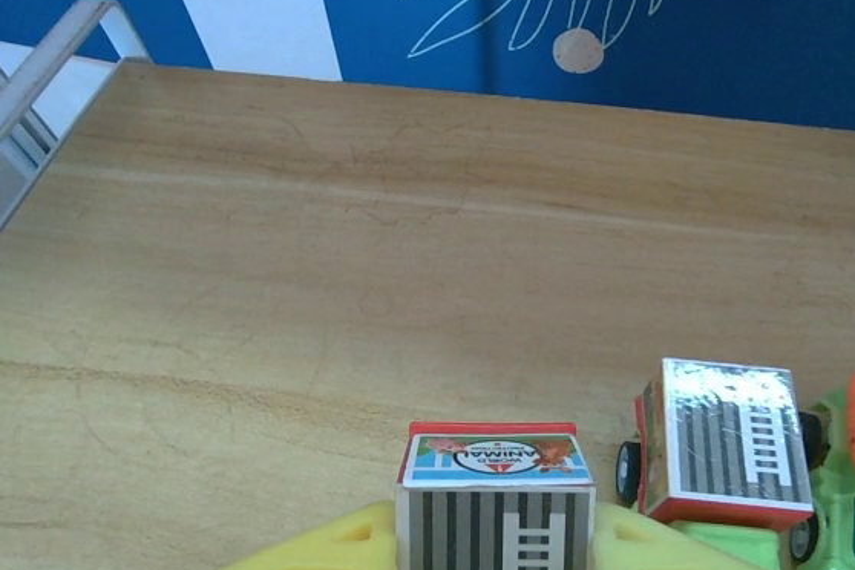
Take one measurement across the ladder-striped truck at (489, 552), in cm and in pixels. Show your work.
Real span ~ 2.4 cm
Edges: (399, 551), (588, 554)
Span in pixels = sqrt((588 - 399)**2 + (554 - 551)**2) = 189 px
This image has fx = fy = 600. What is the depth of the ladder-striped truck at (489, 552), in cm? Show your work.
Depth = focal length * real span / span in pixels = 600 * 2.4 / 189 = 7.6 cm
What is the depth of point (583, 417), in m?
0.152
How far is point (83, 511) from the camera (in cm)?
14.0
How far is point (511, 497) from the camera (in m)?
0.075
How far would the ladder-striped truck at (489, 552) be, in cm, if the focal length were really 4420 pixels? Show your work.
Depth = focal length * real span / span in pixels = 4420 * 2.4 / 189 = 56.1 cm
